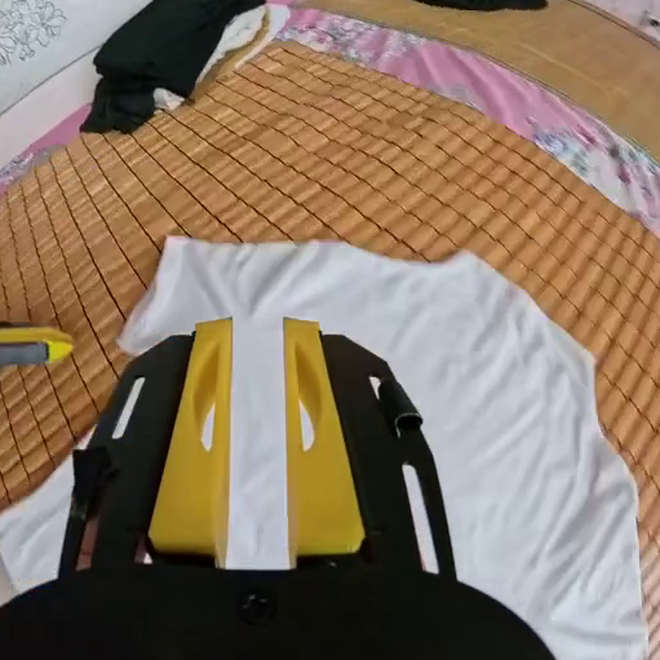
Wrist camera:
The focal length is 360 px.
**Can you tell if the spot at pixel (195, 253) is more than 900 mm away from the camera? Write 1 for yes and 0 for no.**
0

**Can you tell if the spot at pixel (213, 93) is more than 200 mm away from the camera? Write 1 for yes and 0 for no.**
1

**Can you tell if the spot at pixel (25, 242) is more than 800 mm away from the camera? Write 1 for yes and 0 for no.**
0

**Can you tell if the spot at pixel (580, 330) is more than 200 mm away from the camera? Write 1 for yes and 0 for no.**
1

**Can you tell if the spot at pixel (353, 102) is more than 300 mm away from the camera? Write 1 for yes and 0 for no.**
1

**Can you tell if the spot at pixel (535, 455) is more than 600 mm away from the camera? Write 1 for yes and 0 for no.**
0

